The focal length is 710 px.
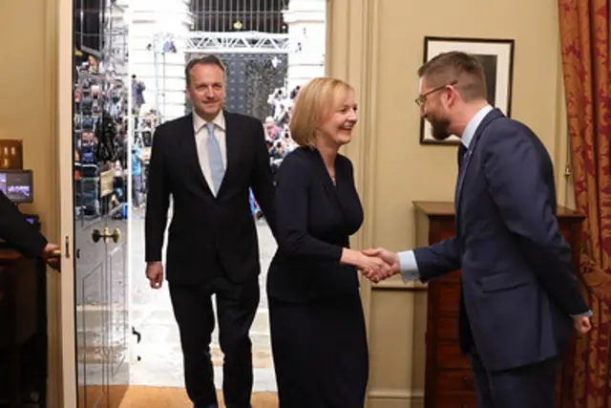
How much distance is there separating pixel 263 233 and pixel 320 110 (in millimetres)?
6044

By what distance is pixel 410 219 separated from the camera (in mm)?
3572

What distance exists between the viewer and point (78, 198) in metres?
2.95

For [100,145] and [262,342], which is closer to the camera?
[100,145]

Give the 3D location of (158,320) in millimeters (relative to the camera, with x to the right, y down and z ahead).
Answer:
(-1169, 929, 5660)

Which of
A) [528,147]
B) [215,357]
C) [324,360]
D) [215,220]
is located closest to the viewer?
[528,147]

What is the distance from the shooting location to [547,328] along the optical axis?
2.08m

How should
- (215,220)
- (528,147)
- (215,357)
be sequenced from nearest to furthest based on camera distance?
(528,147)
(215,220)
(215,357)

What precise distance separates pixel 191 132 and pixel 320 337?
1141 mm

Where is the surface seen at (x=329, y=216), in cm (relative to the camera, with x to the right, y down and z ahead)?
(9, 4, 248)

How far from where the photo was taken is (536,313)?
2.07 m

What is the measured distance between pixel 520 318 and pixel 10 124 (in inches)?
102

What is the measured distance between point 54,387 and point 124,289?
1.99 feet

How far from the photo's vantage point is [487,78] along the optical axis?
352 cm

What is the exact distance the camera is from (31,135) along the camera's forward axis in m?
3.46

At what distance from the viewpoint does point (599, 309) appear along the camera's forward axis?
3.41m

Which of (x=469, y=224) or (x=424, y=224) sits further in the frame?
(x=424, y=224)

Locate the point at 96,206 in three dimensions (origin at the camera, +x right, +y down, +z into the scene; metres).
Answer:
(-0.95, 0.01, 3.23)

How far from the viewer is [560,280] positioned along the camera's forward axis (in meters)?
2.03

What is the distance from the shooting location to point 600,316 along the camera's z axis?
3410 millimetres

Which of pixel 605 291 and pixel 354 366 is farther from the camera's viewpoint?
pixel 605 291

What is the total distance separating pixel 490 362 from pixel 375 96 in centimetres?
171

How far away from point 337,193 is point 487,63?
140 cm
